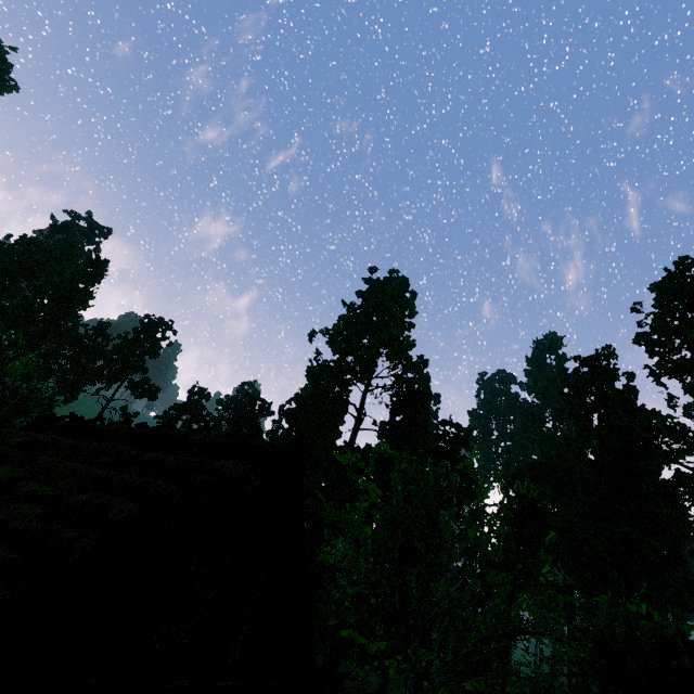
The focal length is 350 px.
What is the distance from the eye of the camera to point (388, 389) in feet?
178

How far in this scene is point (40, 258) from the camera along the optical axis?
179 feet

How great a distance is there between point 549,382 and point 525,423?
11.8 metres

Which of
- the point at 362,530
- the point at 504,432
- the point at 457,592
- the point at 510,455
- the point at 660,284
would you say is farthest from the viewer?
the point at 504,432

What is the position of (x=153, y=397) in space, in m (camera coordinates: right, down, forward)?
(-32.02, 8.34, 57.41)

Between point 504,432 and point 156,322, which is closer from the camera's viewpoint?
point 156,322

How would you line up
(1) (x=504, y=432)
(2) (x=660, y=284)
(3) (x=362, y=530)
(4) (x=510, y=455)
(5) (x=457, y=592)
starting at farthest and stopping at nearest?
1. (1) (x=504, y=432)
2. (4) (x=510, y=455)
3. (5) (x=457, y=592)
4. (2) (x=660, y=284)
5. (3) (x=362, y=530)

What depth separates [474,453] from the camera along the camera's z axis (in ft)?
33.1

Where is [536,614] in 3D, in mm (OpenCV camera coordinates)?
(5756, 8130, 10555)

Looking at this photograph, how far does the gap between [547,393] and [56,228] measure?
96292mm

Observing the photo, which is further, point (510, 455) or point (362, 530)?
point (510, 455)

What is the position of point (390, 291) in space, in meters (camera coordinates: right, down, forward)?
(7.40, -9.41, 58.50)

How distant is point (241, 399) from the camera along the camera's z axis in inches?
2601

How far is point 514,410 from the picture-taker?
7738cm

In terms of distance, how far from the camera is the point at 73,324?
181ft

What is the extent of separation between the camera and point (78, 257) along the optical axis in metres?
60.6

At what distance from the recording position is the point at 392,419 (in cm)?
4378

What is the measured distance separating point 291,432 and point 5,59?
82645 mm

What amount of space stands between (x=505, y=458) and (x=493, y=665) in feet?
235

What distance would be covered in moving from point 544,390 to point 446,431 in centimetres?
3769

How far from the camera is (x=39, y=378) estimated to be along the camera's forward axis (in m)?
47.1

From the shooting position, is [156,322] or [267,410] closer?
[267,410]

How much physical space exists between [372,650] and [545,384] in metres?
77.7
